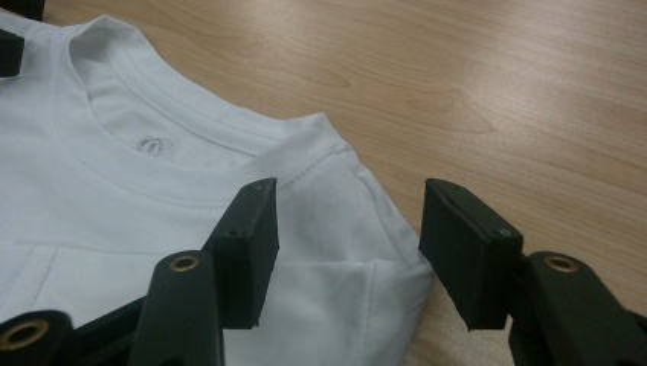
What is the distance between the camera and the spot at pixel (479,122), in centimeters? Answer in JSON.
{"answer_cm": 14.3}
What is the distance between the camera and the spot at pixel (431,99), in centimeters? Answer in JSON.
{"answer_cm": 15.1}
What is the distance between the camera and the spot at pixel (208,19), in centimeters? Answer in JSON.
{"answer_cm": 19.1}
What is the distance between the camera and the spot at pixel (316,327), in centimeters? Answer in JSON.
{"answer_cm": 10.0}
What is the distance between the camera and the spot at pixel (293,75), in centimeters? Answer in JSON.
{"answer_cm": 16.3}
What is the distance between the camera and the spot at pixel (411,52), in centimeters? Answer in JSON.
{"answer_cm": 16.9}
